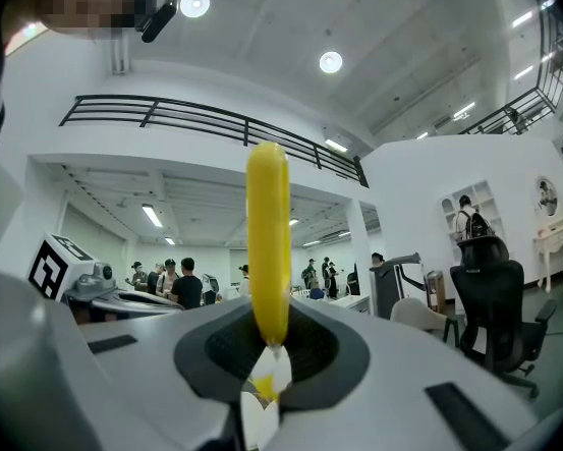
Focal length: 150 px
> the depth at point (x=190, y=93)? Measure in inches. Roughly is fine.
About 88 in from the camera.
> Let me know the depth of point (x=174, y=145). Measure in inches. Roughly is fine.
Looks like 59 in.
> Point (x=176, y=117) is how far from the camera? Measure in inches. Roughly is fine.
69 in from the camera.
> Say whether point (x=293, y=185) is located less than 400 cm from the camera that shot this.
yes
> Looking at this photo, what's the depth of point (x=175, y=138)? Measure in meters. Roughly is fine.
Maybe 1.51 m.
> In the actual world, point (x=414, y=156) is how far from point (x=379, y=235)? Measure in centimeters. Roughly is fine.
Looks like 368 cm.
